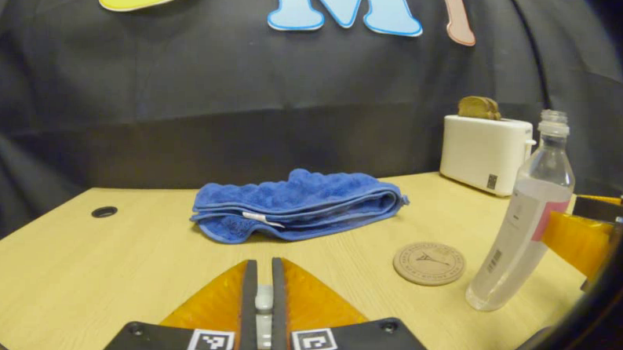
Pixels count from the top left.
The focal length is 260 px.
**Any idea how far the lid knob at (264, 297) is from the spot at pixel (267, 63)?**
About 48.0 cm.

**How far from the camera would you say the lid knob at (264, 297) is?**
About 10.3 cm.

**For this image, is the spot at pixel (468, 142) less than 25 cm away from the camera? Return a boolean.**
False

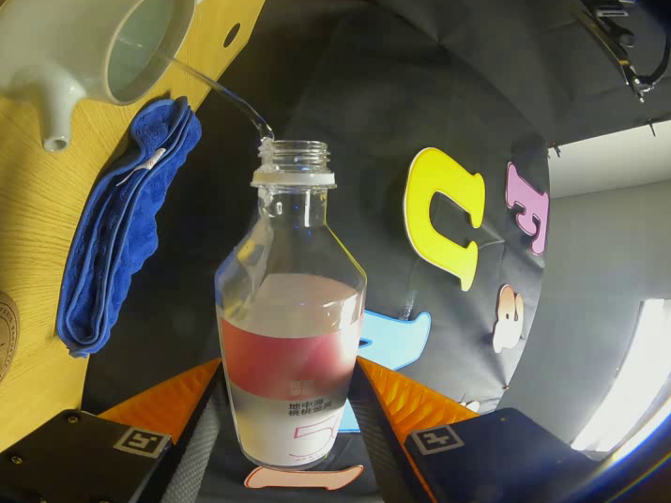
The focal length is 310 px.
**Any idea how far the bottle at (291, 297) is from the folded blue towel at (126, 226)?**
About 11.9 cm.

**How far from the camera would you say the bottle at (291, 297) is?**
About 9.5 cm.

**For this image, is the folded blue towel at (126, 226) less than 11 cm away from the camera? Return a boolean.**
False

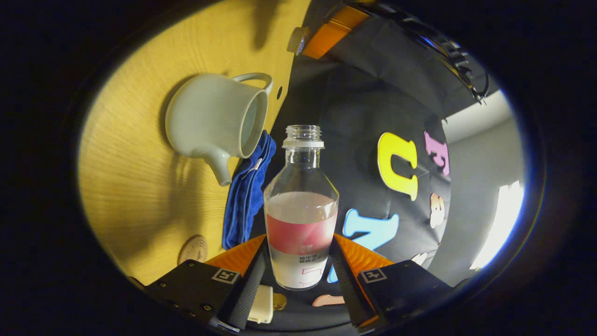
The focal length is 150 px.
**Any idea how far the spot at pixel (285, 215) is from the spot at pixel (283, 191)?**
About 1.9 cm.

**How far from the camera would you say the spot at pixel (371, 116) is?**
About 53.6 cm.

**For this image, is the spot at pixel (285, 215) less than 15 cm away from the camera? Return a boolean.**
True

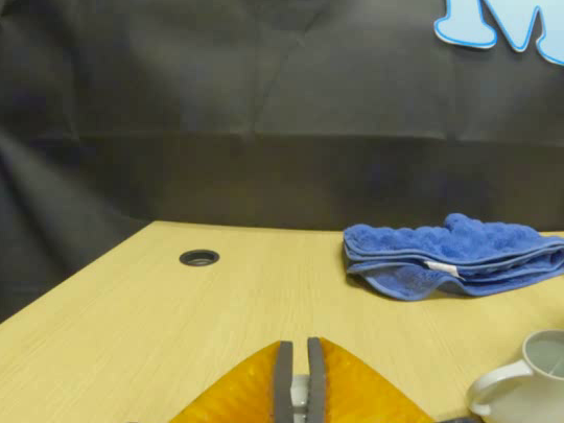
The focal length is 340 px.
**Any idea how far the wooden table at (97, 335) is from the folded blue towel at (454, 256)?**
About 42.1 cm.

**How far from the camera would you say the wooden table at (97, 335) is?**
About 25.7 cm.

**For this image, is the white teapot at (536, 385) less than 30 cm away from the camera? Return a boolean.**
True

